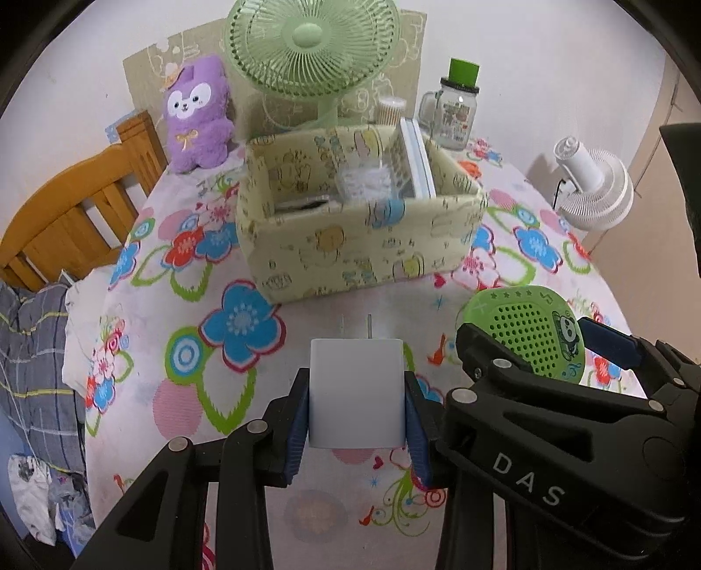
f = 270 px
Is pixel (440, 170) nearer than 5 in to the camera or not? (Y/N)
N
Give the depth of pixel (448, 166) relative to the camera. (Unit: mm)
221 mm
